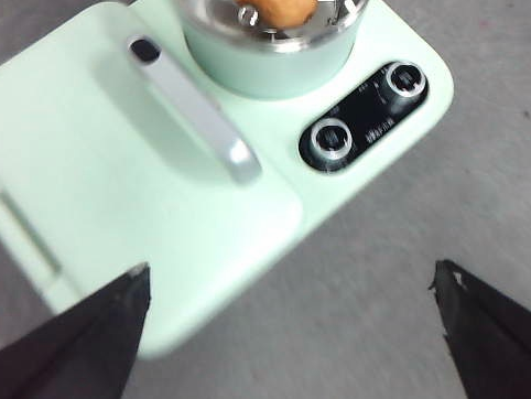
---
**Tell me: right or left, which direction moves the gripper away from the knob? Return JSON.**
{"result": "left"}

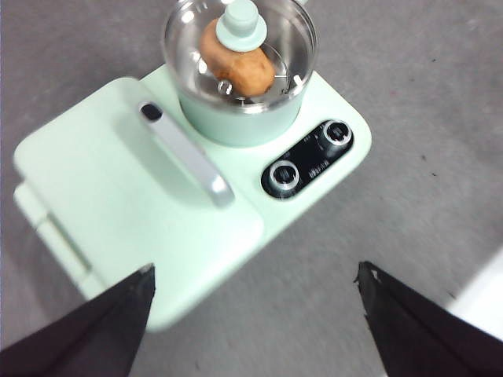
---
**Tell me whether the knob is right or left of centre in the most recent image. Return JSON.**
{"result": "right"}

